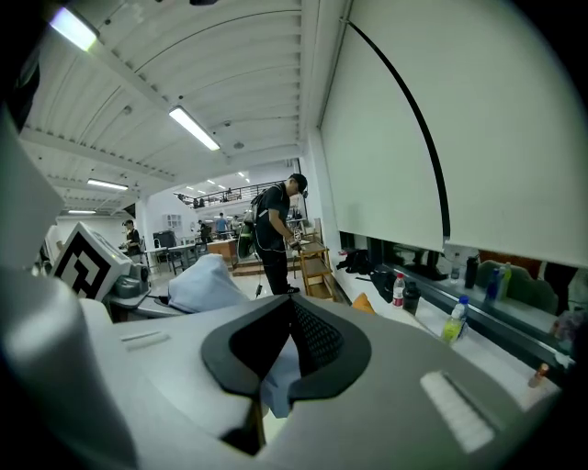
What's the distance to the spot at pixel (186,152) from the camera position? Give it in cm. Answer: ~253.5 centimetres
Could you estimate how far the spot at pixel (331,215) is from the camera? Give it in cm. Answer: ~220.5 centimetres
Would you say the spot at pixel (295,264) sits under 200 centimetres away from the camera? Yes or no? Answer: No
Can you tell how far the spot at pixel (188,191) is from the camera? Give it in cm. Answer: ~444.1 centimetres
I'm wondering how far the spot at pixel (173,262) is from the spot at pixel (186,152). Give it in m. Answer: ~3.130 metres
